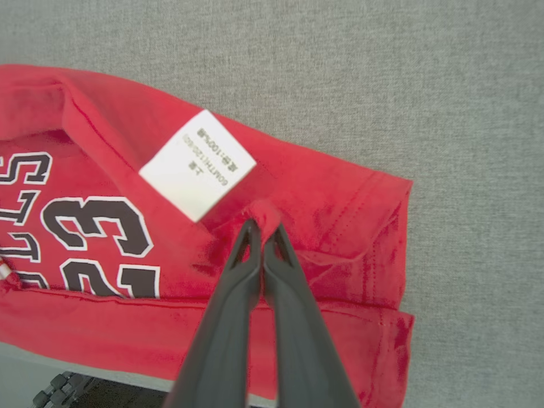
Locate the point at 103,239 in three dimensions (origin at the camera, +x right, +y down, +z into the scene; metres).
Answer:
(-0.111, 0.023, 0.174)

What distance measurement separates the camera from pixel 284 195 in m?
0.151

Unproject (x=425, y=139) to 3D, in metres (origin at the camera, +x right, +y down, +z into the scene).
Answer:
(0.080, -0.034, 0.150)

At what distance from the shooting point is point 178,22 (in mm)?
166

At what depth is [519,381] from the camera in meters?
0.157

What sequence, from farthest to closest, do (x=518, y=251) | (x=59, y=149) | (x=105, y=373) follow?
(x=105, y=373) > (x=59, y=149) > (x=518, y=251)

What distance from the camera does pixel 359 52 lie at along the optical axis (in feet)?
0.500

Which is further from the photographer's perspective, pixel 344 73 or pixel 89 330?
pixel 89 330

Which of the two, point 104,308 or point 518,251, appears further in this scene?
point 104,308

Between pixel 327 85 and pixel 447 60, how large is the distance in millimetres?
62

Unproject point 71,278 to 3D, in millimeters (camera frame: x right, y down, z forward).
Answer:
(-143, 53, 186)

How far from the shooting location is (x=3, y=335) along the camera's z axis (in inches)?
8.05

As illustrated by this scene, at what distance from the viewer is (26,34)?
18.4 centimetres

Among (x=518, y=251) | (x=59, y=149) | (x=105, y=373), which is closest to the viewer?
(x=518, y=251)

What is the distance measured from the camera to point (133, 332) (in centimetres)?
17.5

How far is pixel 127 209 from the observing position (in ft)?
0.530

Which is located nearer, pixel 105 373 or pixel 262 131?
pixel 262 131

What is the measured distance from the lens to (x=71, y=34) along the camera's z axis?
0.177m

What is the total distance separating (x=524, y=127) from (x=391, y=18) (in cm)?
8.8

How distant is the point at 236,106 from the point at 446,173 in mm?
119

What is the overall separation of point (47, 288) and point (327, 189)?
0.212 metres

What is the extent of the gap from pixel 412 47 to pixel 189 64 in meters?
0.125

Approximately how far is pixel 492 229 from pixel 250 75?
15.4 centimetres
